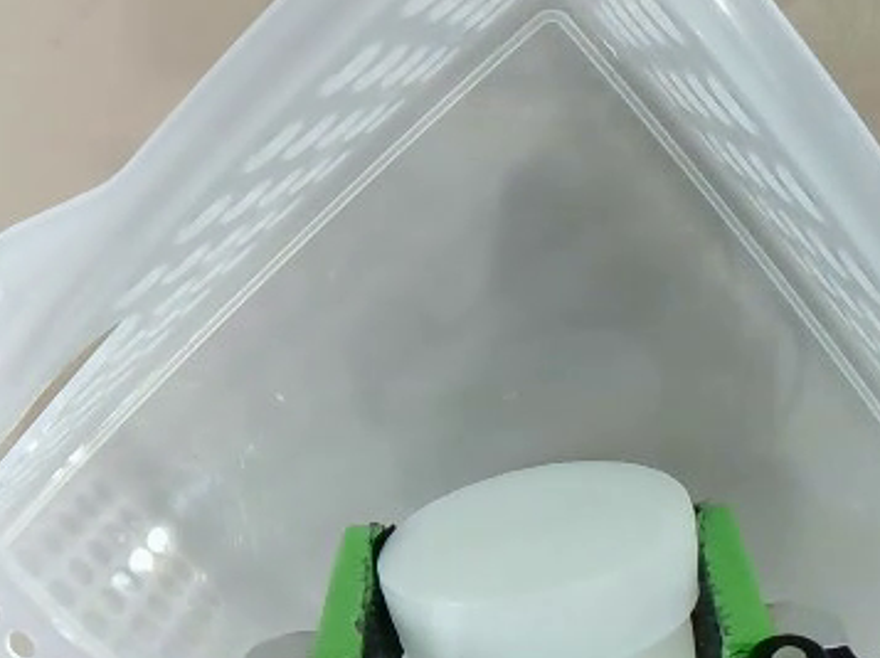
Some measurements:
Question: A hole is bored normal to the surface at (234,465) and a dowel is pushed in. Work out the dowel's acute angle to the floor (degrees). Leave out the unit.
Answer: 90

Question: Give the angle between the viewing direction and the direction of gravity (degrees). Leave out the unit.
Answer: 23

